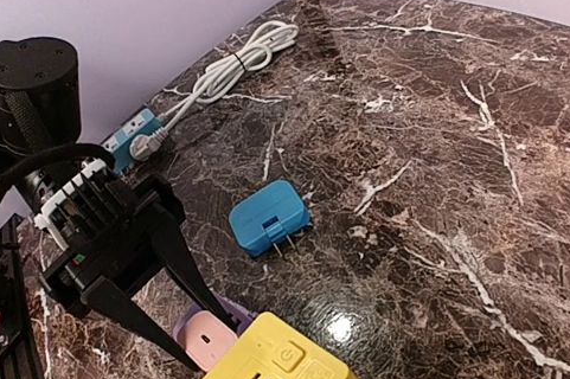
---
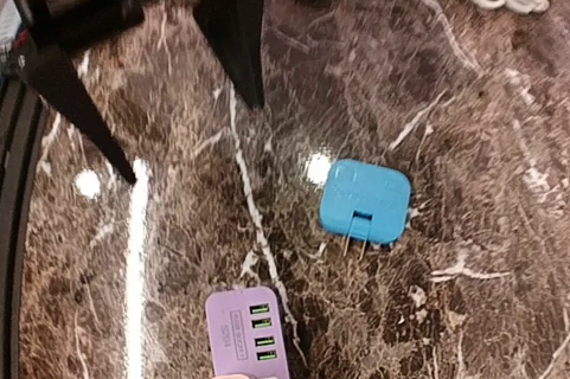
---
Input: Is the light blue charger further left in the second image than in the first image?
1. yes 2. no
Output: 2. no
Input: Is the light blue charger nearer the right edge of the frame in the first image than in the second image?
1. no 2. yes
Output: 1. no
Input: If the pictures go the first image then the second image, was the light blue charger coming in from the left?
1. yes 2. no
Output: 1. yes
